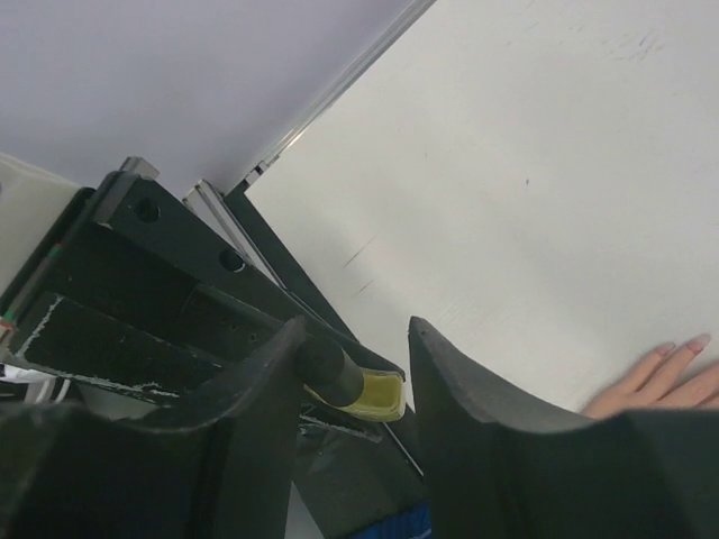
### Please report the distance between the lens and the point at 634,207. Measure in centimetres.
Somewhere near 45.3 centimetres.

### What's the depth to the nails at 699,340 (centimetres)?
The nails at 699,340 sits about 40.1 centimetres away.

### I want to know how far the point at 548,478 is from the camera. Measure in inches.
Roughly 1.8 inches from the viewpoint.

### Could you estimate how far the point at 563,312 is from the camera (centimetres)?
I'd say 45.2 centimetres.

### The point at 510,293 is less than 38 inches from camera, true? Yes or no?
Yes

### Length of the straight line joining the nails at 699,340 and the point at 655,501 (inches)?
approx 18.6 inches

